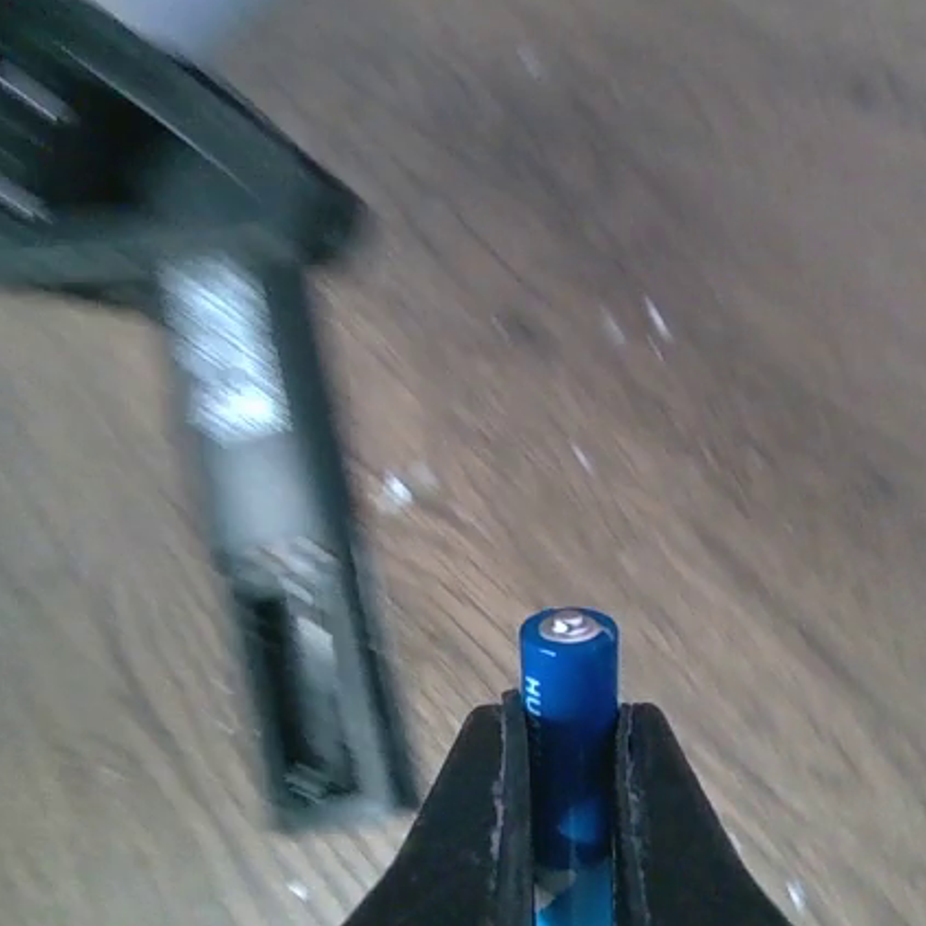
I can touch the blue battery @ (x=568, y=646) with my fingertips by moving 0.004 m left, 0.017 m up and 0.003 m back.
